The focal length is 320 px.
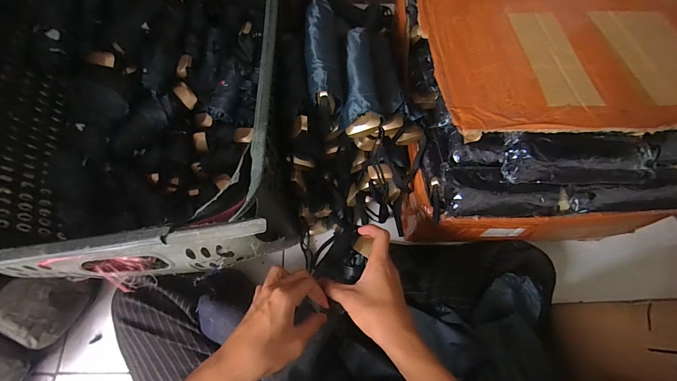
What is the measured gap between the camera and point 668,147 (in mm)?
458

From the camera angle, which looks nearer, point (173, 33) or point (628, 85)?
point (628, 85)

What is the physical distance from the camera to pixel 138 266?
0.366 m

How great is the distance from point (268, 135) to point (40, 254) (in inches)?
10.28

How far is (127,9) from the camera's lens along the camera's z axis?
1.715 feet

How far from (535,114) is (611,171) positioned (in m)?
0.178

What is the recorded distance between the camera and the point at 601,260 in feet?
1.986

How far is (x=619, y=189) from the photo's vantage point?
1.409ft

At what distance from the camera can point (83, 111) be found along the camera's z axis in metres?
0.498

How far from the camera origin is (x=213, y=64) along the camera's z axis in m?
0.562

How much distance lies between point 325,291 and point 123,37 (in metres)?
0.518

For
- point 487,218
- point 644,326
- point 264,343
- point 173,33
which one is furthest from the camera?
point 173,33

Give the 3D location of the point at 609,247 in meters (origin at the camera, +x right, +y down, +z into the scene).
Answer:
(0.520, 0.110, 0.614)

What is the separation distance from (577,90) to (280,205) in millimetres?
410

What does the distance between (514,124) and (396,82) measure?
0.191 meters

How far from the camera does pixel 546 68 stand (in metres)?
0.391

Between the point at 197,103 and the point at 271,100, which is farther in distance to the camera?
the point at 197,103

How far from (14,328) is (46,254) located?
0.340 metres

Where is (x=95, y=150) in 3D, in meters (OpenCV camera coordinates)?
(-0.392, -0.065, 0.515)

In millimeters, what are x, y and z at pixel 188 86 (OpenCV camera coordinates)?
(-265, -183, 565)

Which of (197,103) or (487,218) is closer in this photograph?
(487,218)

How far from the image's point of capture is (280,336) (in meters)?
0.307

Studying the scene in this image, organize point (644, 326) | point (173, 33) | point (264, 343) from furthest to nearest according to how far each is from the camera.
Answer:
point (173, 33), point (644, 326), point (264, 343)
